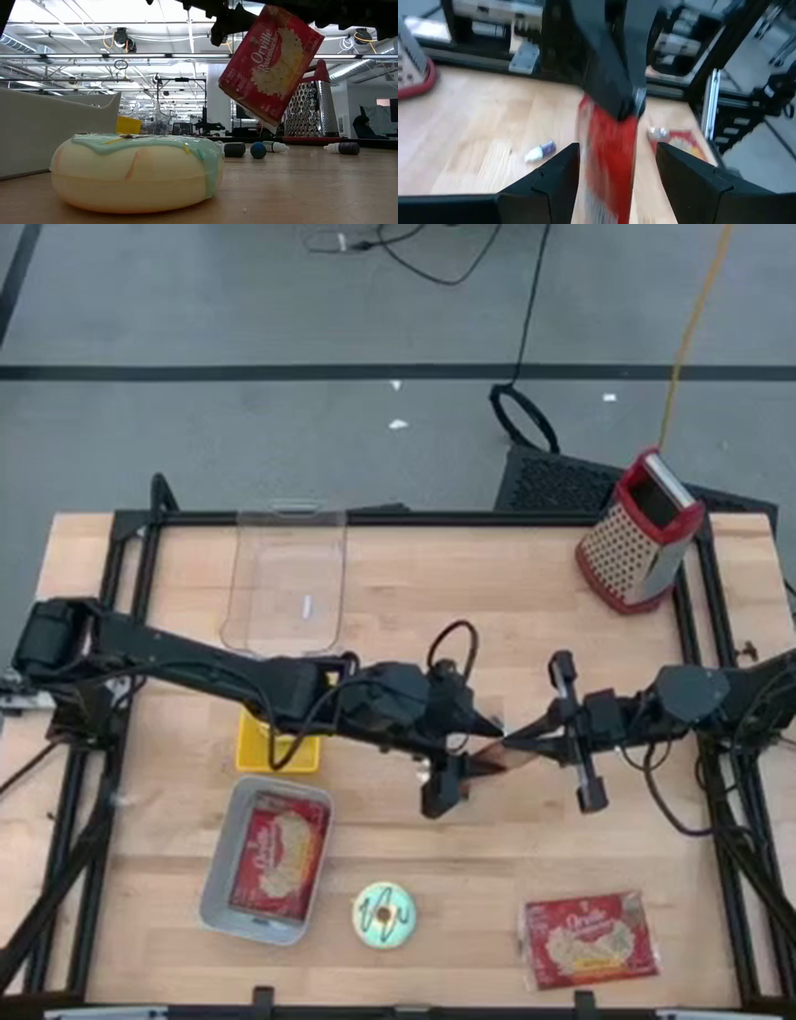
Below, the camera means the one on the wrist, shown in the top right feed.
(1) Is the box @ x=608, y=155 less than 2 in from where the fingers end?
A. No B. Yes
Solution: B.
